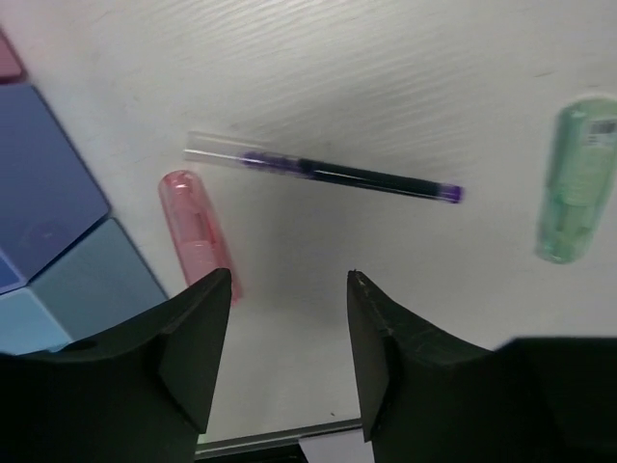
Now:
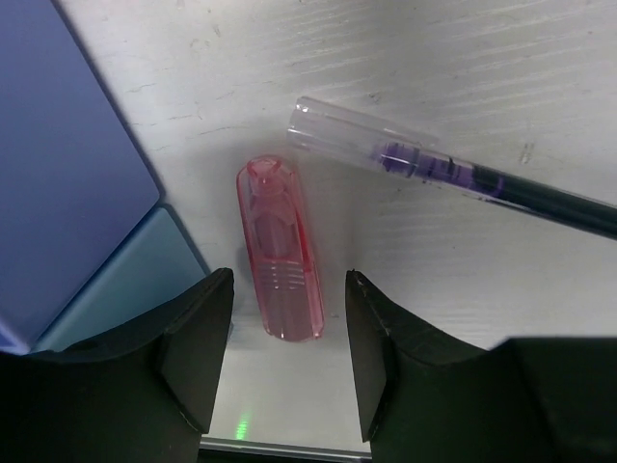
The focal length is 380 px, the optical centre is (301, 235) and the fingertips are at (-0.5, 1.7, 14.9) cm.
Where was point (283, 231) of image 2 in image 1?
[194, 220]
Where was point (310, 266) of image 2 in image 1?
[216, 243]
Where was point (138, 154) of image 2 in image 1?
[91, 181]
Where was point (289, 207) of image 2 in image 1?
[195, 203]
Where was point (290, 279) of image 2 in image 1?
[203, 254]
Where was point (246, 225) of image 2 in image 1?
[169, 220]
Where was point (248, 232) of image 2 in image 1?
[171, 225]
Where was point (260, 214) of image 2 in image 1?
[177, 210]
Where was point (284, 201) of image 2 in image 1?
[192, 198]
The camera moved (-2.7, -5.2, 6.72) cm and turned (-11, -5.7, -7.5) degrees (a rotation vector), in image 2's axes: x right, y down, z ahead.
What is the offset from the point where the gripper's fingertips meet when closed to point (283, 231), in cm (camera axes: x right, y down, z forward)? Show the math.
Same point in image 1: (194, 220)
Lens distortion: small
With the camera's turn undone = (194, 220) rotated by (11, 5.7, 7.5) degrees = (239, 135)
Disparity in y = 135 - 231 = -96 px
Pixels from centre = 135 - 235 = -100 px
Depth = (focal length · move down - pixels from centre · move ahead) / disparity = (380 · (-5.2) - (-100) · 6.72) / (-96) = (-1976 - (-672)) / (-96) = -1304 / (-96) = 13.6 cm
Right of the camera = (x - centre x) · depth / focal length = (283 - 301) · 13.6 / 380 = -0.6 cm
Down from the camera = (y - centre y) · depth / focal length = (231 - 235) · 13.6 / 380 = -0.1 cm
Offset = (right, down, depth) - fingertips = (-0.6, -0.1, 13.6) - (-0.5, 1.7, 14.9) = (-0.1, -1.8, -1.3) cm
Is that point where the fingertips would close? no
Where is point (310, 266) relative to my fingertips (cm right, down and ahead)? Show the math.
Same point in image 1: (216, 243)
Lens distortion: small
With the camera's turn undone = (216, 243) rotated by (11, 5.7, 7.5) degrees = (258, 161)
Disparity in y = 161 - 266 = -105 px
Pixels from centre = 161 - 235 = -74 px
Depth = (focal length · move down - pixels from centre · move ahead) / disparity = (380 · (-5.2) - (-74) · 6.72) / (-105) = (-1976 - (-497.28)) / (-105) = -1478.72 / (-105) = 14.1 cm
Right of the camera = (x - centre x) · depth / focal length = (310 - 301) · 14.1 / 380 = 0.3 cm
Down from the camera = (y - centre y) · depth / focal length = (266 - 235) · 14.1 / 380 = 1.2 cm
Offset = (right, down, depth) - fingertips = (0.3, 1.2, 14.1) - (-0.5, 1.7, 14.9) = (0.8, -0.5, -0.8) cm
Is that point where the fingertips would close? yes
